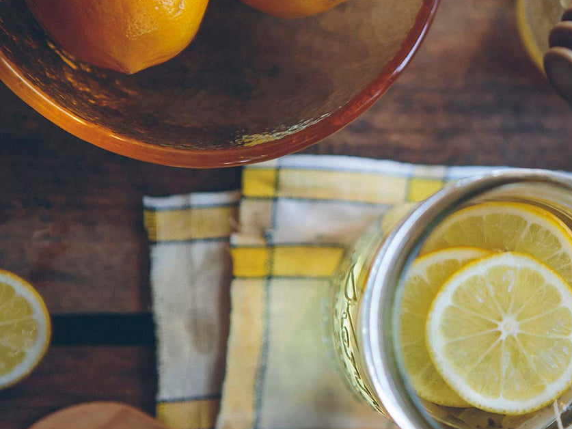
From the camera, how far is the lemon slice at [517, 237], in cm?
29.1

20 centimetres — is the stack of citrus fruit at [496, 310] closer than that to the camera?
no

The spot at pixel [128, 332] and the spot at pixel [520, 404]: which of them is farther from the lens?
spot at pixel [128, 332]

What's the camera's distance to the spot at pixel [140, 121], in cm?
30.2

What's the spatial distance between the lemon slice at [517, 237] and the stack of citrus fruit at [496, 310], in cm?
2.6

